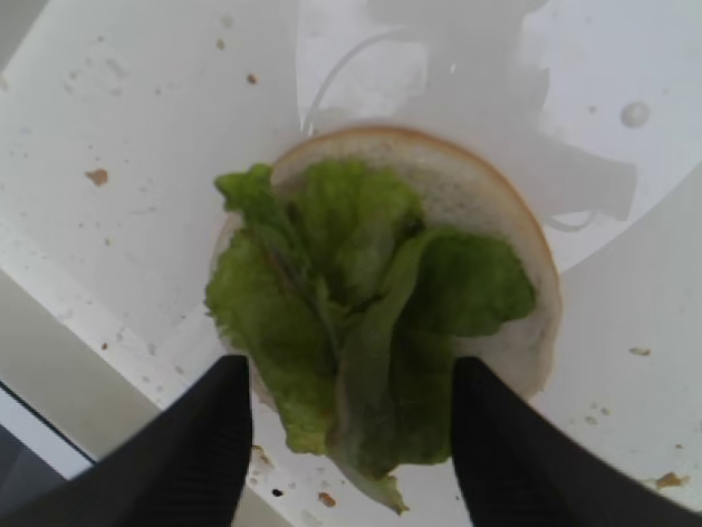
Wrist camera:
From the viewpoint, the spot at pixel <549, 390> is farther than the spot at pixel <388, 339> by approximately 4.5 cm.
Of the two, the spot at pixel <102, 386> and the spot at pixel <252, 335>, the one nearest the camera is the spot at pixel <252, 335>.
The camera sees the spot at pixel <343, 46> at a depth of 13.0 cm.
